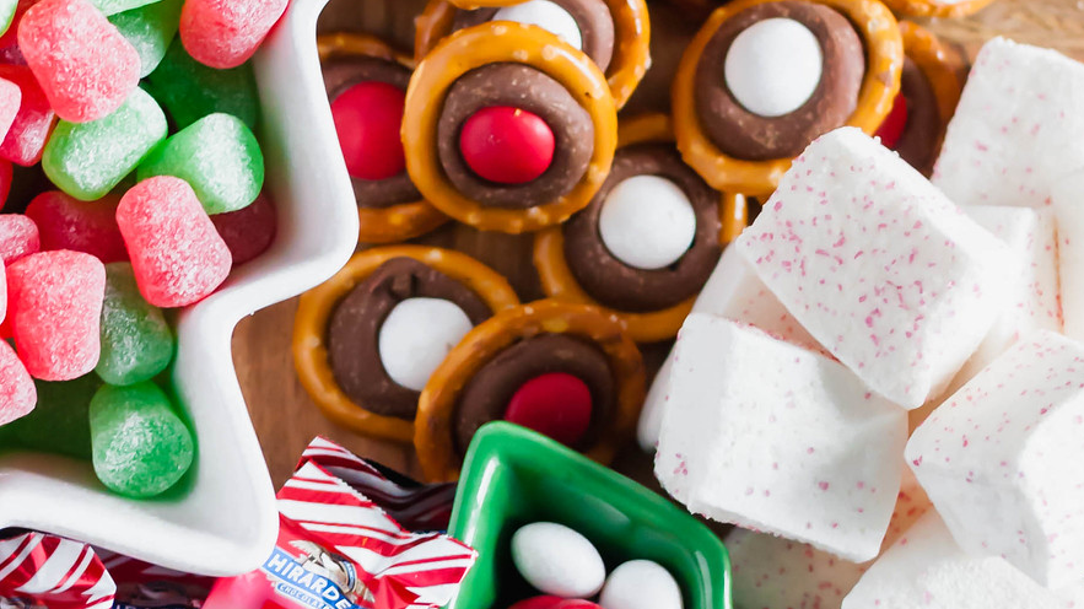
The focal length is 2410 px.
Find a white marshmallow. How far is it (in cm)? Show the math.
Pixel: (878, 267)
Edge pixels: (787, 172), (969, 357)
Size in pixels = √((969 − 787)² + (357 − 172)²) = 260 px
True size ≈ 3.2 cm
Distance from the camera = focal length × true size / size in pixels = 2410 × 3.2 / 260 = 29.7 cm
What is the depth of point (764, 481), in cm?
29.7
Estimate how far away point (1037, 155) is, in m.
0.311
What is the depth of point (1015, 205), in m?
0.314
